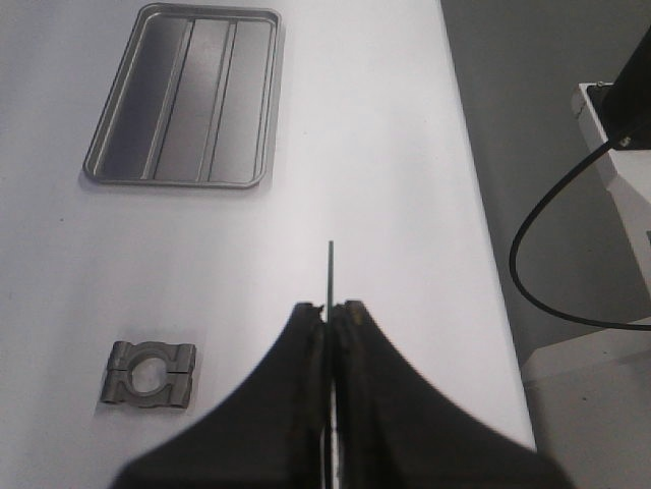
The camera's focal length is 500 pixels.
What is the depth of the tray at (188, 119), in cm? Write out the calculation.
True size ≈ 15.1 cm
Edges: (110, 92), (276, 101)
Apparent size = √((276 - 110)² + (101 - 92)²) = 166 px
Distance from the camera = focal length × true size / apparent size = 500 × 15.1 / 166 = 45.5 cm
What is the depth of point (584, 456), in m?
0.67
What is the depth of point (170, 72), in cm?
48.5
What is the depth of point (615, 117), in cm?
45.5
